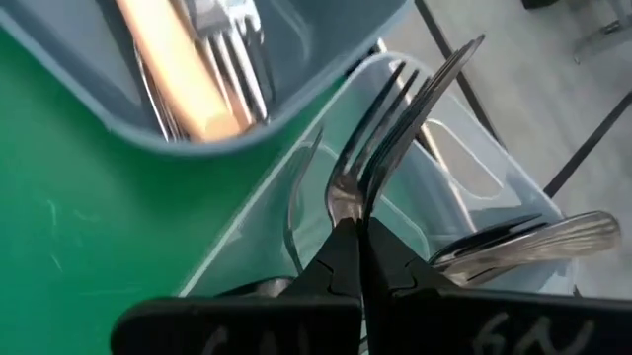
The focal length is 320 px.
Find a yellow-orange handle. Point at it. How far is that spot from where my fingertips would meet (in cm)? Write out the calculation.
Where the fingertips would meet: pixel (350, 233), depth: about 10.9 cm
Yellow-orange handle: pixel (188, 88), depth: about 12.1 cm
Ahead = object depth - fingertip depth = 12.1 - 10.9 = 1.2 cm
Right of the fingertips: about -6.0 cm
Down from the fingertips: about -5.3 cm
Total distance = sqrt(ahead^2 + right^2 + down^2) = sqrt(1.2^2 + (-6.0)^2 + (-5.3)^2) = 8.1 cm
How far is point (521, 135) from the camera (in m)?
1.717
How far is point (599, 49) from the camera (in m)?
2.113
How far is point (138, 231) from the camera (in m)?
0.144
